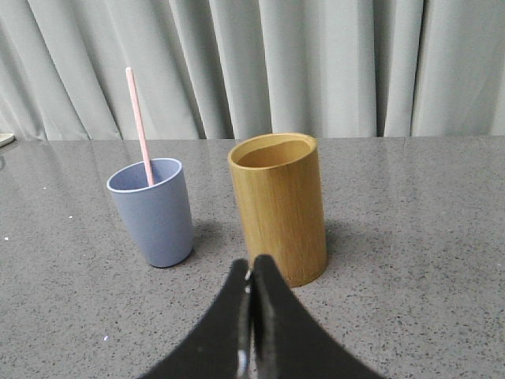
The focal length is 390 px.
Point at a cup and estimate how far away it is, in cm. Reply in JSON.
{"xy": [155, 212], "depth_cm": 38.5}
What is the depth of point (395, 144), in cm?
62.6
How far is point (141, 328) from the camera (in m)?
0.357
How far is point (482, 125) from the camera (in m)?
0.628
